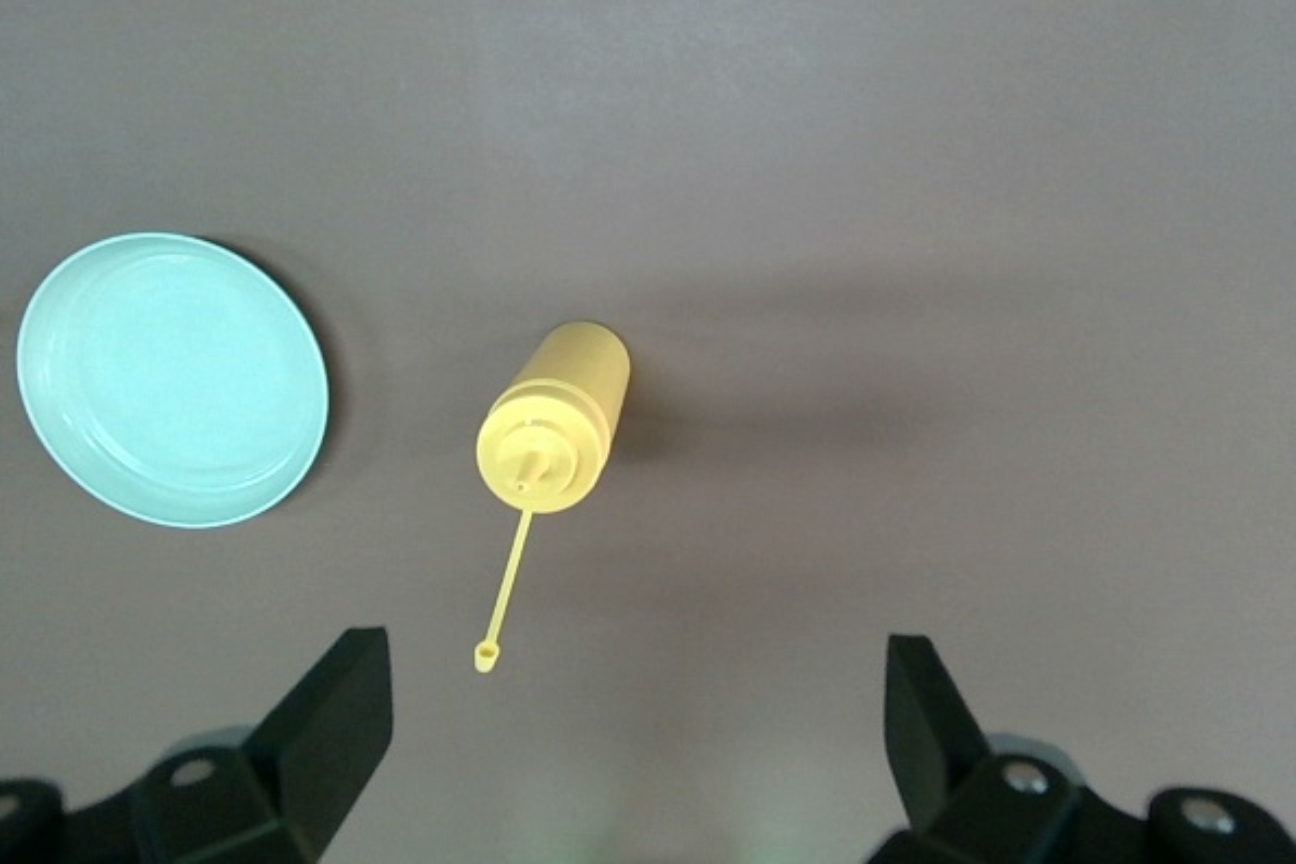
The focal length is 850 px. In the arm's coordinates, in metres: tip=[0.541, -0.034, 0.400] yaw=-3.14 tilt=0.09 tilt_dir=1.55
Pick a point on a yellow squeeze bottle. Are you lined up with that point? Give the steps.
Yellow squeeze bottle: at (549, 429)
Going straight down, the gripper lands at: (680, 313)
Offset right in the picture ≈ -0.059 m
Offset up in the picture ≈ -0.026 m
Picture right, in the arm's axes = (cos(yaw), sin(yaw)) = (cos(-3.14), sin(-3.14)) = (-1.000, -0.002)
Picture up, in the arm's axes = (-sin(yaw), cos(yaw)) = (0.002, -1.000)
Move = offset right × picture right + offset up × picture up = -0.059 × (-1.000, -0.002) + (-0.026) × (0.002, -1.000) = (0.059, 0.026) m
Target = tip + move = (0.541, -0.034) + (0.059, 0.026) = (0.600, -0.008) m
Distance to move = √(0.059² + 0.026²) = 0.064 m
Lined up (within 0.02 m)? 0.064 ≥ 0.02, so no
